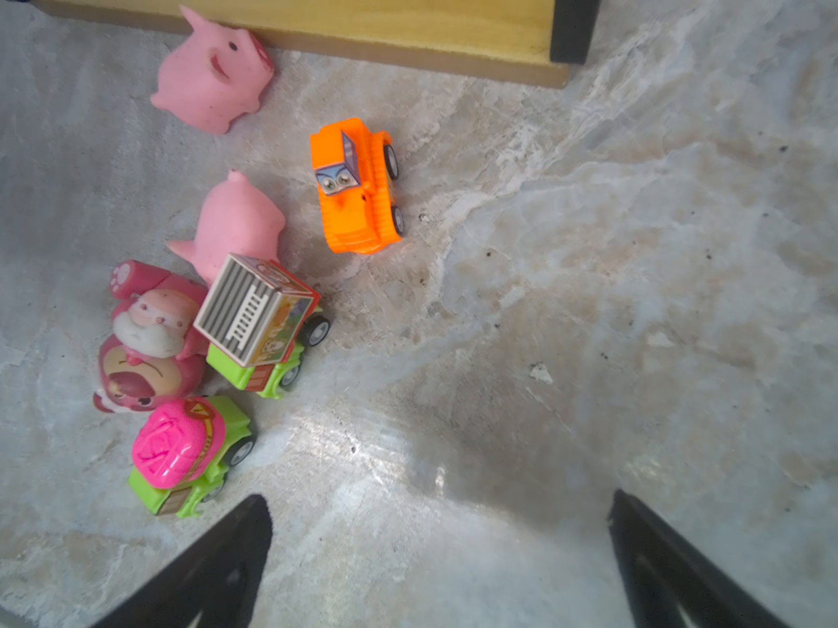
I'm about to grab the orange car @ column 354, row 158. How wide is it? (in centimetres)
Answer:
Roughly 2.7 centimetres.
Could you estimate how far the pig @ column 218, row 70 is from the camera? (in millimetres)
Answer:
Roughly 144 millimetres.
